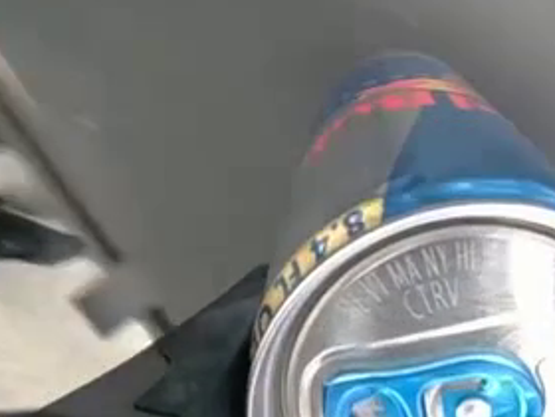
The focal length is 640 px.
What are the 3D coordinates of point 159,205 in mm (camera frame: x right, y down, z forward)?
(-50, -2, 299)

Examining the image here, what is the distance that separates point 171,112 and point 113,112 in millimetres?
26

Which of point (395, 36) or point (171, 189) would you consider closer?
point (395, 36)

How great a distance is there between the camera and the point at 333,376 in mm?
76

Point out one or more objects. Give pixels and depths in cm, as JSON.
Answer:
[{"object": "blue can", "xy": [466, 354], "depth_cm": 7.2}]

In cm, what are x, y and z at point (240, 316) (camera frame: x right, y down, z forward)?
(-0.4, 1.4, 8.7)

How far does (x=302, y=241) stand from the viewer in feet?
0.263

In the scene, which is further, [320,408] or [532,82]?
[532,82]

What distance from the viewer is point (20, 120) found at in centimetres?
30.9

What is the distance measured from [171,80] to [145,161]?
0.038 m

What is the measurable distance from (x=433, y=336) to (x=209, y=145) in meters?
0.222

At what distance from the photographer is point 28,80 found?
0.303m

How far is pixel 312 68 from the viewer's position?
0.868 feet

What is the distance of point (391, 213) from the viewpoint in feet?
0.233

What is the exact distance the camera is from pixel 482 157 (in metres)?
0.081

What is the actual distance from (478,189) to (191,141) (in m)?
0.227

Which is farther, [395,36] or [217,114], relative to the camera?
[217,114]

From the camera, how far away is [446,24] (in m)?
0.245
